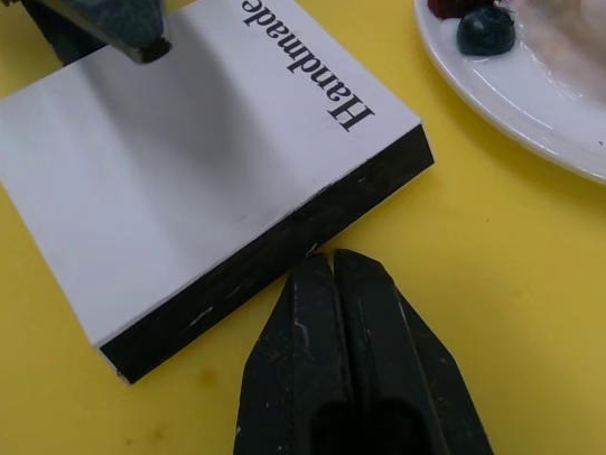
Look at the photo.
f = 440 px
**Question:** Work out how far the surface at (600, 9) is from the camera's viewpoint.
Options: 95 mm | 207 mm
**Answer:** 95 mm

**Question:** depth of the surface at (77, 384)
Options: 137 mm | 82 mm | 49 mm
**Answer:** 82 mm

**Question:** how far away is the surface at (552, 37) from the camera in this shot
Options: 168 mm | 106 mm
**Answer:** 106 mm

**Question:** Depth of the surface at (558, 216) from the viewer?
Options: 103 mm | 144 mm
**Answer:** 103 mm

